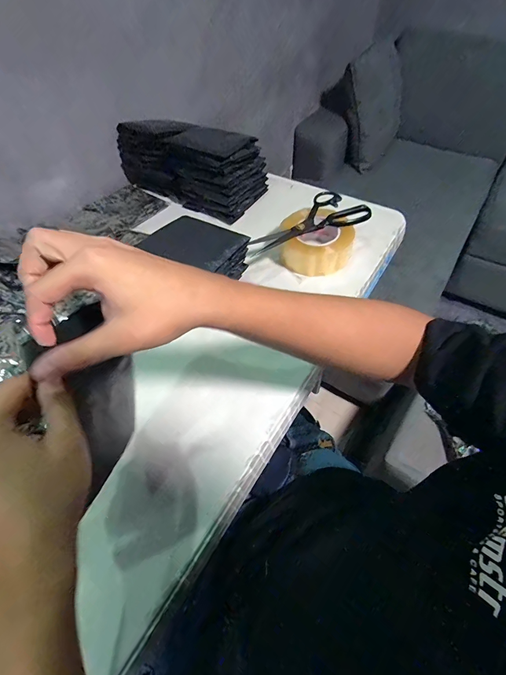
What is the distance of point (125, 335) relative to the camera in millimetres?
236

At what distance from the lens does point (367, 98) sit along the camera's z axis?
1.269m

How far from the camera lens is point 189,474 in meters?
0.415

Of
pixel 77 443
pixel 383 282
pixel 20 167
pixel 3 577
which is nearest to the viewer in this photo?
pixel 3 577

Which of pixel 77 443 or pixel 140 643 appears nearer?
pixel 77 443

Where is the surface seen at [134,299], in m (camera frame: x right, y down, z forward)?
(-0.083, -0.026, 0.237)

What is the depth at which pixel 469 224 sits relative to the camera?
46.93 inches

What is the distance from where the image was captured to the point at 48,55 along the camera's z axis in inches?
24.03

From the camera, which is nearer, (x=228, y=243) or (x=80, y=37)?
(x=228, y=243)

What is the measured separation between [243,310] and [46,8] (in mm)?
706

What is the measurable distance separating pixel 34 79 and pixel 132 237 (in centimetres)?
31.4

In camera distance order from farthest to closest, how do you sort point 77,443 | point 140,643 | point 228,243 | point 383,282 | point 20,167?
point 383,282
point 20,167
point 228,243
point 140,643
point 77,443

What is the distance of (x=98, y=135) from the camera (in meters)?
0.726

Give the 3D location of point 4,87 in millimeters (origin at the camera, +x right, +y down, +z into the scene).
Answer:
(-418, -420, 571)

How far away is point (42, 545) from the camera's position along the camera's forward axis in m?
0.211

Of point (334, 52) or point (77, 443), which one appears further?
point (334, 52)

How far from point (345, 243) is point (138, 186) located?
0.505 m

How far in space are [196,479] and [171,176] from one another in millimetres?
606

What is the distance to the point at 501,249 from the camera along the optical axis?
1.221 metres

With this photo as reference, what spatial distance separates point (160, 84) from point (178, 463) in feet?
3.952

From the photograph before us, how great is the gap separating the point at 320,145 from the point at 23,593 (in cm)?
160.4

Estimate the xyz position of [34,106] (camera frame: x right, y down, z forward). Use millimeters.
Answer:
(-398, -421, 618)

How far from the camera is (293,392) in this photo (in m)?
0.466
